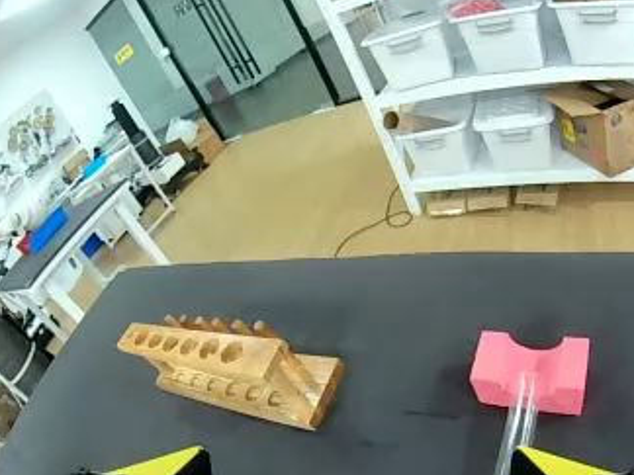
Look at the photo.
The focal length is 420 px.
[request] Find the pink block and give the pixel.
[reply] 533,362
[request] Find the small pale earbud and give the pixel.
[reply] I don't see any small pale earbud in this image.
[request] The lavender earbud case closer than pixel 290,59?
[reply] I can't tell, because I don't see any lavender earbud case.
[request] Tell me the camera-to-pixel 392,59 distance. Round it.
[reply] 5ft
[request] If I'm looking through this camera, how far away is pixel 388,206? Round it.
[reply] 7ft
